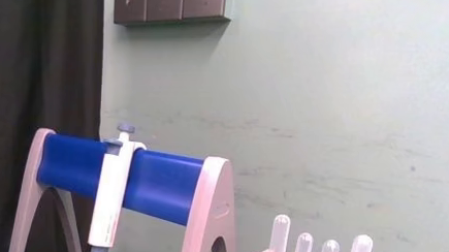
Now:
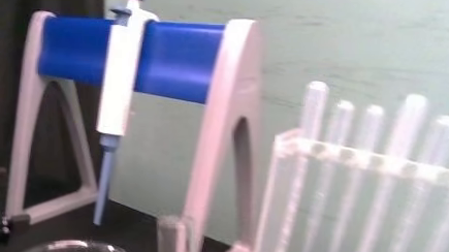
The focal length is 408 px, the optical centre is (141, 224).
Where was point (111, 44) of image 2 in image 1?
[103, 171]
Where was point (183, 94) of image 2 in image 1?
[166, 215]
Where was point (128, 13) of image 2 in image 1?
[119, 145]
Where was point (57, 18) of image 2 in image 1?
[57, 135]
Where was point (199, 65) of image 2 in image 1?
[181, 192]
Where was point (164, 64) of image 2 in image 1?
[150, 187]
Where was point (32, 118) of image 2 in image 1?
[29, 219]
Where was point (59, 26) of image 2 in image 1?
[58, 143]
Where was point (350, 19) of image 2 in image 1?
[319, 134]
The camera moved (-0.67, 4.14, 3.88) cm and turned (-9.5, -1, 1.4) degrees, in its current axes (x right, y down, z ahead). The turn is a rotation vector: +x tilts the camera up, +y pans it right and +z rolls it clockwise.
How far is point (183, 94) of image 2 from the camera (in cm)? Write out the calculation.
Match in image 1: (166, 215)
Lens distortion: small
Corrected for the turn = (166, 215) rotated by (9.5, 1, -1.4) degrees = (173, 146)
Disparity in y = 146 - 94 = 52 px
Pixels from centre = 146 - 224 = -78 px
Depth = (focal length · move down - pixels from centre · move ahead) / disparity = (408 · 4.14 - (-78) · 3.88) / 52 = (1689.12 - (-302.64)) / 52 = 1991.76 / 52 = 38.3 cm
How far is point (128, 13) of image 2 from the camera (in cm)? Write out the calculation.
Match in image 1: (119, 145)
Lens distortion: small
Corrected for the turn = (119, 145) rotated by (9.5, 1, -1.4) degrees = (122, 72)
Disparity in y = 72 - 13 = 59 px
Pixels from centre = 72 - 224 = -152 px
Depth = (focal length · move down - pixels from centre · move ahead) / disparity = (408 · 4.14 - (-152) · 3.88) / 59 = (1689.12 - (-589.76)) / 59 = 2278.88 / 59 = 38.6 cm
